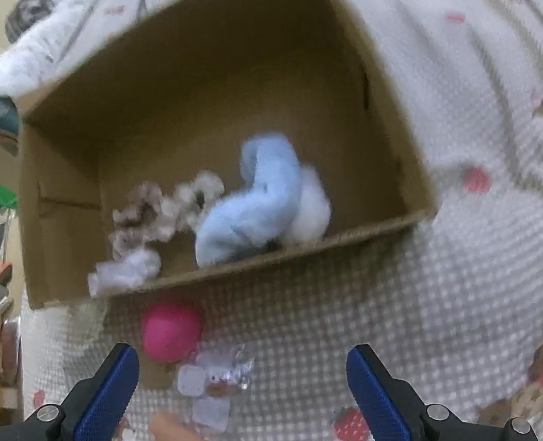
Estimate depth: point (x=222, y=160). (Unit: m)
Around 0.261m.
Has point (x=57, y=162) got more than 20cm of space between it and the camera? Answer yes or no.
Yes.
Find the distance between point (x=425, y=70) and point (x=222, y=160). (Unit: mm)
Around 202mm.
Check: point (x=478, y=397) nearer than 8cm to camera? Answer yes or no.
No.
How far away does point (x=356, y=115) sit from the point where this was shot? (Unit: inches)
Around 9.1in.
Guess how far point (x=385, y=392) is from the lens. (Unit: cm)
Around 7.7cm.
